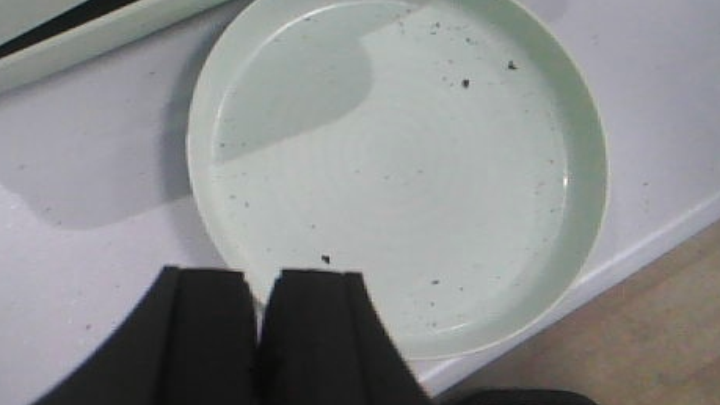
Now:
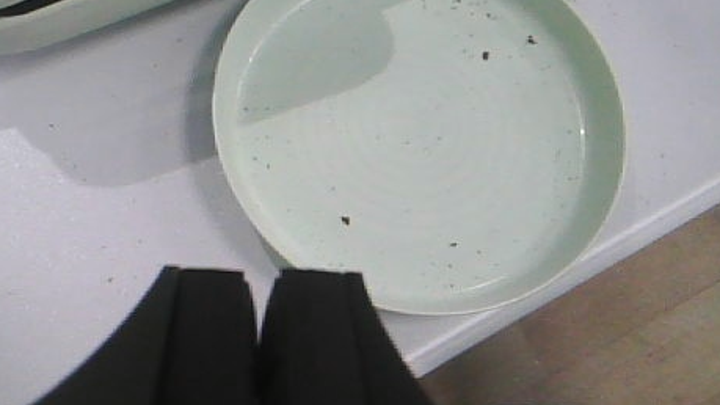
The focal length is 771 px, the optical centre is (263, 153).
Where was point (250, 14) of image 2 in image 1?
[223, 47]
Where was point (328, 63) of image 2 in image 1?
[305, 94]
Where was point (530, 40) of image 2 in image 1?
[511, 65]
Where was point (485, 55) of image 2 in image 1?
[465, 83]
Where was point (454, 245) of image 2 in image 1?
[435, 283]
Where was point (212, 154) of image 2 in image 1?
[188, 193]
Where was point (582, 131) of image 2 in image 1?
[564, 160]
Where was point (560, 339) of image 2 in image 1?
hidden
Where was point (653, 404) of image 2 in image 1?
[637, 382]
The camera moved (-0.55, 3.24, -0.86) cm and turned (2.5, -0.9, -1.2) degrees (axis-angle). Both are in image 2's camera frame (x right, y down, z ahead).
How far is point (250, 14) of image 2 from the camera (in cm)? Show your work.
Same point in image 1: (223, 47)
Lens distortion: small
Corrected for the turn = (223, 47) rotated by (-2.5, 0.9, 1.2) degrees = (237, 80)
Shift in y = 80 - 14 = 66 px
Pixels from centre = 80 - 153 = -73 px
Depth = (focal length * move down - pixels from centre * move ahead) / shift = (771 * 3.24 - (-73) * (-0.86)) / 66 = (2498.04 - 62.78) / 66 = 2435.26 / 66 = 36.9 cm
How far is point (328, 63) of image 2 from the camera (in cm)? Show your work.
Same point in image 1: (305, 94)
Lens distortion: small
Corrected for the turn = (305, 94) rotated by (-2.5, 0.9, 1.2) degrees = (318, 129)
Shift in y = 129 - 63 = 66 px
Pixels from centre = 129 - 153 = -24 px
Depth = (focal length * move down - pixels from centre * move ahead) / shift = (771 * 3.24 - (-24) * (-0.86)) / 66 = (2498.04 - 20.64) / 66 = 2477.4 / 66 = 37.5 cm
